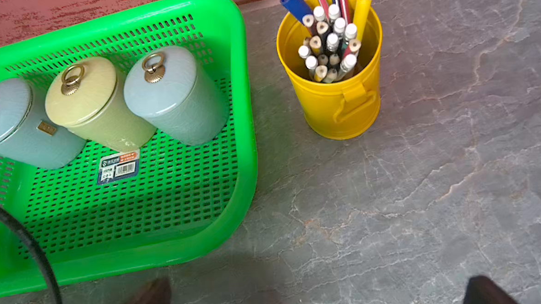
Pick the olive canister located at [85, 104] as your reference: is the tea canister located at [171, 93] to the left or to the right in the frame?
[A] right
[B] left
[A]
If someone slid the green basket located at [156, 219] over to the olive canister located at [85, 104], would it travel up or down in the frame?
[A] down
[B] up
[B]
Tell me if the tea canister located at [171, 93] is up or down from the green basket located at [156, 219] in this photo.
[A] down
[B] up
[B]
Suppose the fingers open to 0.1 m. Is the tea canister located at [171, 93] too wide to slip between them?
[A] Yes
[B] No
[B]
